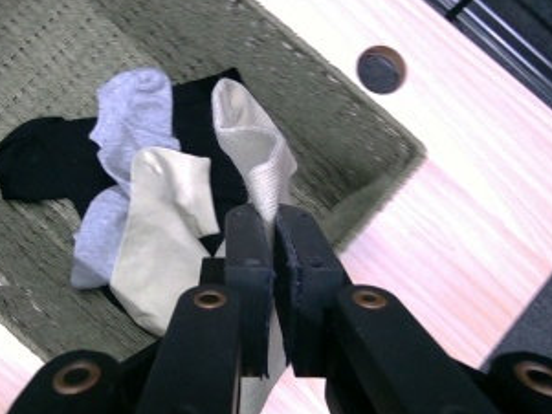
Operator: does the camera sit more than 20 inches from the black sock near x=39, y=162
Robot: No.
Operator: For this image, determine the depth of the cream sock near x=164, y=220. Measure in inches.
Robot: 12.3
Operator: Depth check: is the grey sock near x=125, y=107 in front of the basket near x=354, y=110 from the camera's point of view?
Robot: No.
Operator: Can you tell how far the spot at pixel x=325, y=21 is from the camera (inches)?
Robot: 15.6
Operator: If I'm looking through this camera, how far away is the spot at pixel x=96, y=251 (inches)?
Robot: 12.2
Operator: Checking: how far is the spot at pixel x=263, y=41 from my camera right now (inches)?
Robot: 11.4
Operator: please estimate depth for the spot at pixel x=209, y=352
Measure in inches.
Robot: 2.3
